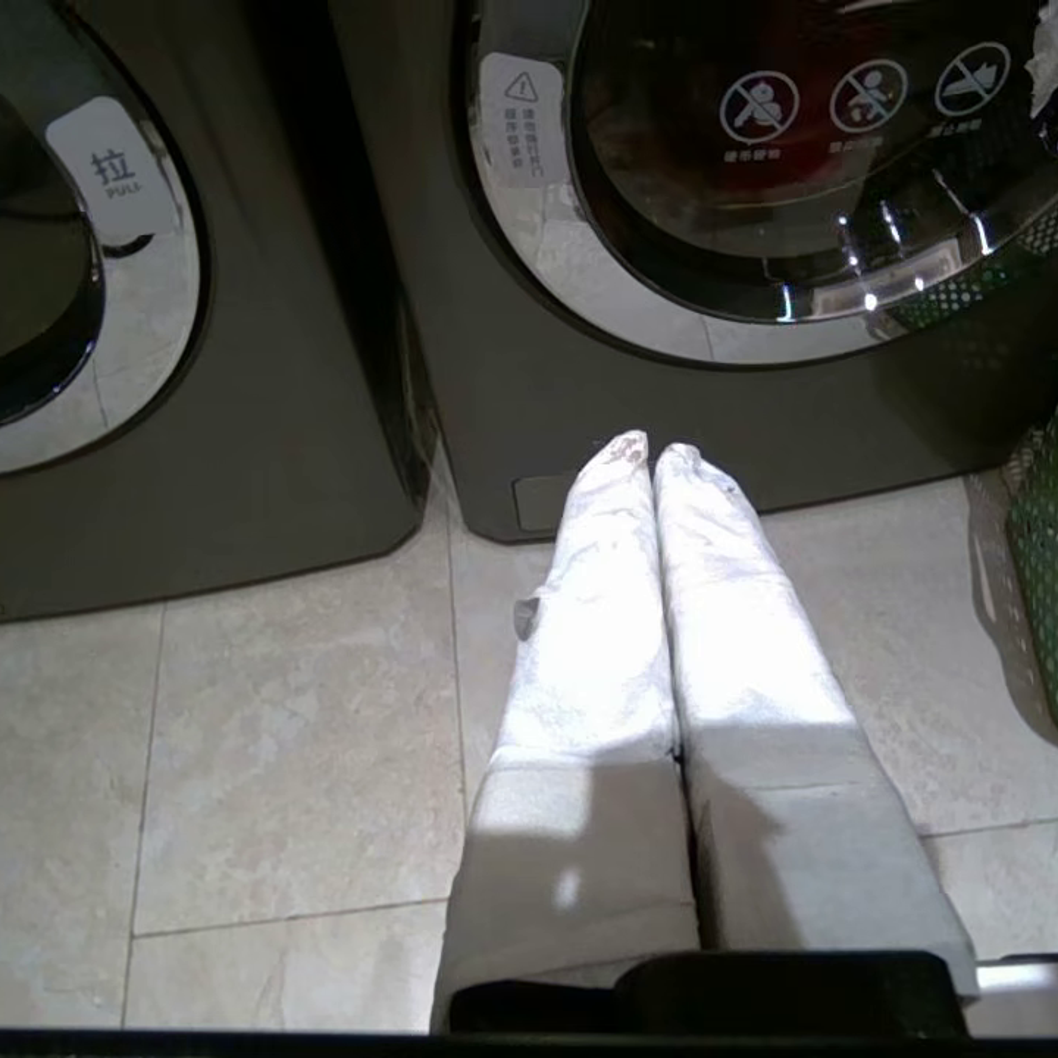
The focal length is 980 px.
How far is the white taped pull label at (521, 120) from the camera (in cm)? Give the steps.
Real size ~ 8.7 cm
Endpoints: (518, 56), (525, 185)
Size in pixels = sqrt((525 - 518)**2 + (185 - 56)**2) = 129 px
Depth = focal length * real size / size in pixels = 980 * 8.7 / 129 = 66.1 cm
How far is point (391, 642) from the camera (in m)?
1.078
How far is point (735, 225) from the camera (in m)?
0.746
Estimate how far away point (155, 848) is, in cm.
97.9
